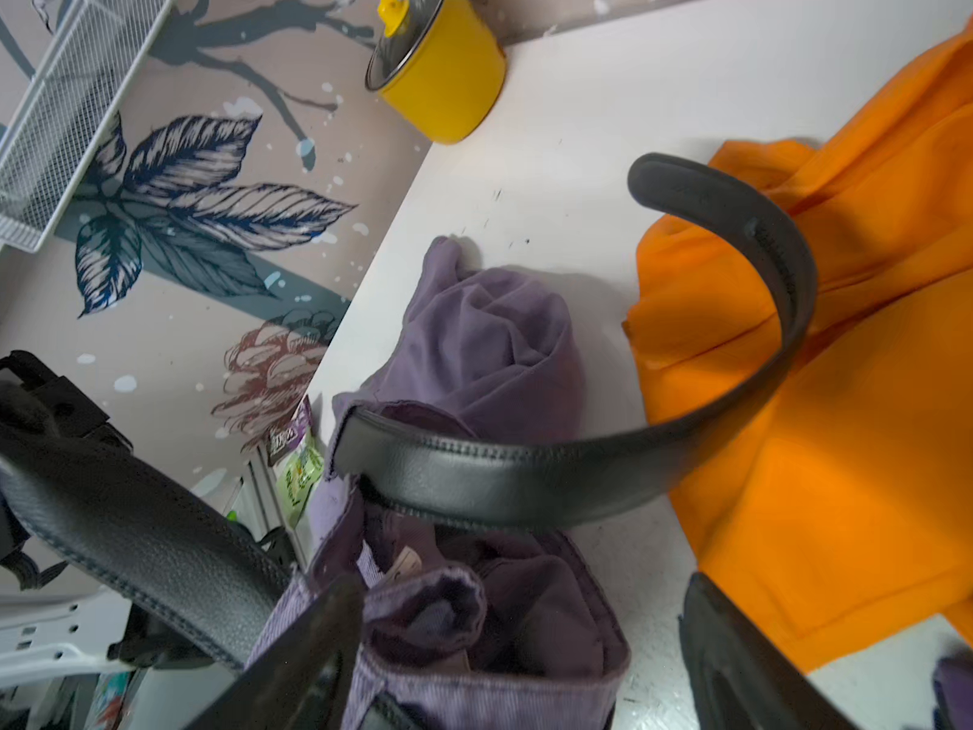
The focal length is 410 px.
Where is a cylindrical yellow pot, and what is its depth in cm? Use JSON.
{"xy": [436, 69], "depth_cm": 51.0}
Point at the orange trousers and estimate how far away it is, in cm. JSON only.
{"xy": [914, 469], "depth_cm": 16.0}
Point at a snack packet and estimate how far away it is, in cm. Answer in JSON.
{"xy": [294, 454], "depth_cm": 59.7}
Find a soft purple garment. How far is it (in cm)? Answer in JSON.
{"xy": [481, 373], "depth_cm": 33.7}
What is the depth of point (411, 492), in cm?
15.1
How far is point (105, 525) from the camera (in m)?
0.130
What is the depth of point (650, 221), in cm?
34.7
